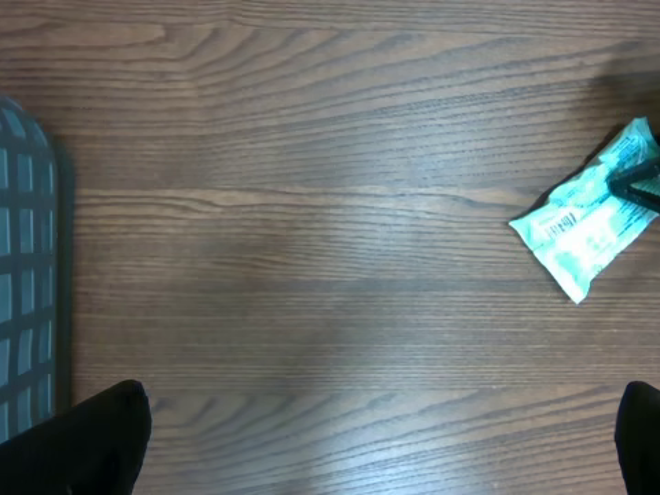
[request] Which side would I find the white packet on relative to my fingers, left or right? Tell me briefly.
[reply] From what I can see, right.
[request] How deep is the white packet relative to the fingertips, in the gripper's pointing direction? Round it. Tell me briefly.
[reply] Roughly 0.25 meters.
